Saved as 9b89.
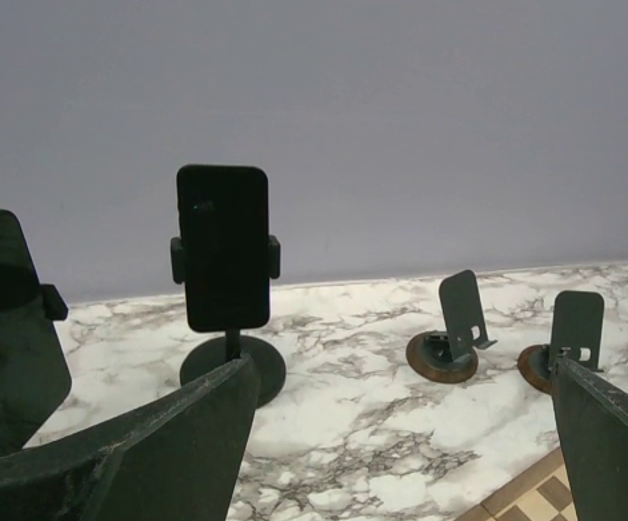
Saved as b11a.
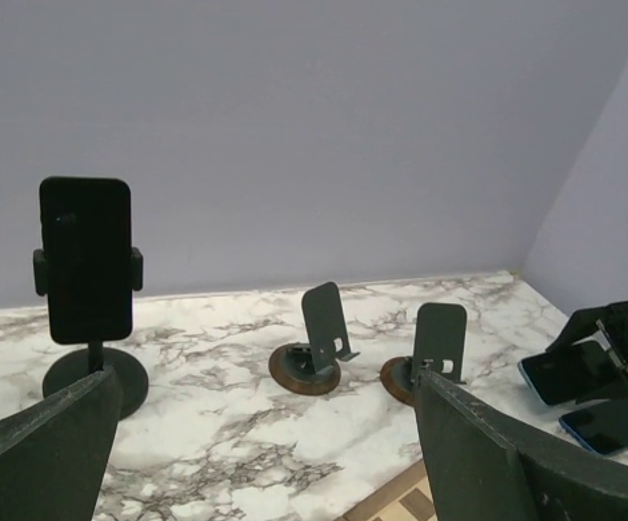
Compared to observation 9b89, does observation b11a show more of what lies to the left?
no
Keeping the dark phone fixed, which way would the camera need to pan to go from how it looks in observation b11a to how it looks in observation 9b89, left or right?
left
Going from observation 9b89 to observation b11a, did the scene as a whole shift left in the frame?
yes
